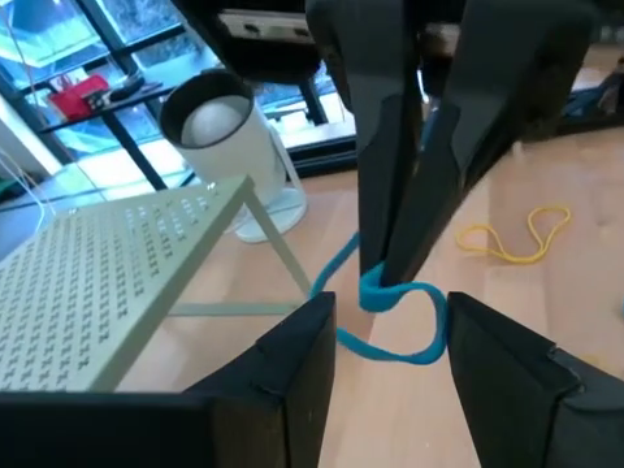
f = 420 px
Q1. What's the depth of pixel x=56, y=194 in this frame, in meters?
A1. 3.89 m, roughly.

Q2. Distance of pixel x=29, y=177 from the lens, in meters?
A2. Approximately 4.24 m.

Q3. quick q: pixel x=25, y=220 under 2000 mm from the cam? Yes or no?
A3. No

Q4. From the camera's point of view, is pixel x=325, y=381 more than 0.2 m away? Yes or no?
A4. No

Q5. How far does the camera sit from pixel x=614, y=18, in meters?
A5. Roughly 0.10 m.

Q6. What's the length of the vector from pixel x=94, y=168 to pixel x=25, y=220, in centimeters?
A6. Somewhere around 68 cm.

